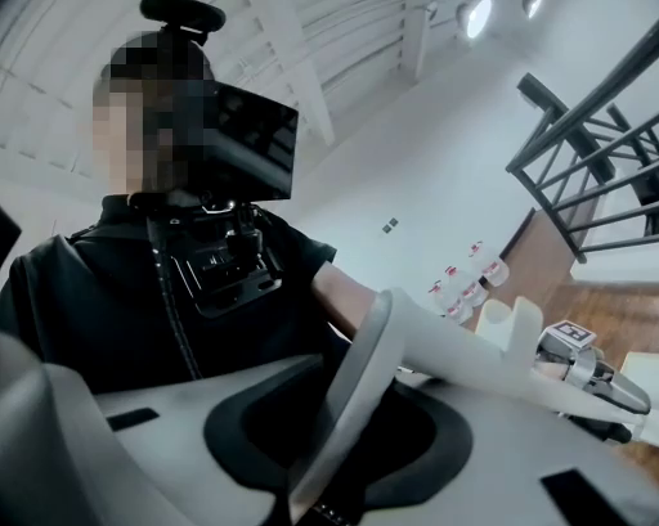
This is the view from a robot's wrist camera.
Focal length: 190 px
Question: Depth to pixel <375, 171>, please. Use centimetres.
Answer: About 235.5 cm from the camera.

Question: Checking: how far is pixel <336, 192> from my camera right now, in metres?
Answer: Somewhere near 2.453 m.

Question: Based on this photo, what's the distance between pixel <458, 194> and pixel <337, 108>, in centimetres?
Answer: Roughly 202.6 cm in a straight line.

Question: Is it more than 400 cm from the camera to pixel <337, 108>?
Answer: No.

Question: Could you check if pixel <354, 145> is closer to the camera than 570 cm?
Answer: Yes.

